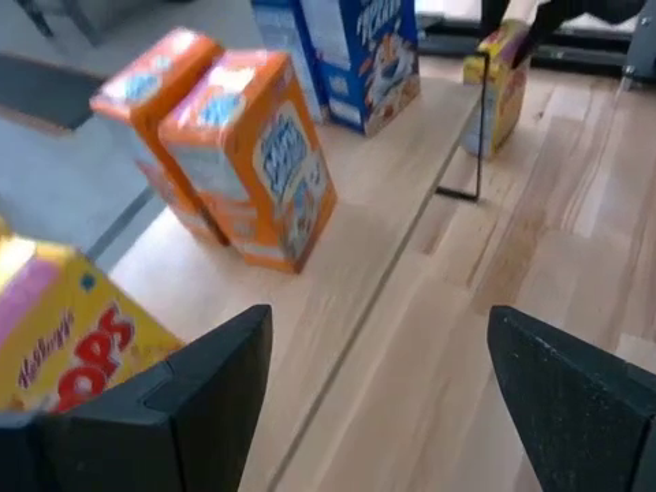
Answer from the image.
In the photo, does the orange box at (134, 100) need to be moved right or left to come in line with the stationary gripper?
right
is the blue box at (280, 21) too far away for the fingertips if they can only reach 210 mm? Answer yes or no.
yes
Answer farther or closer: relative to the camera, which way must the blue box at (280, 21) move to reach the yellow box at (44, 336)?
closer
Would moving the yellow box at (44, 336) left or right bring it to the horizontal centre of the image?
right
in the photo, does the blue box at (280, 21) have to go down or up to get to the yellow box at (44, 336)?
down
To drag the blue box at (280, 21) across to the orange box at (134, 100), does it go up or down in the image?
down
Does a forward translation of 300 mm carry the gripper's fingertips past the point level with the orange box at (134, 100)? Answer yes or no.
yes
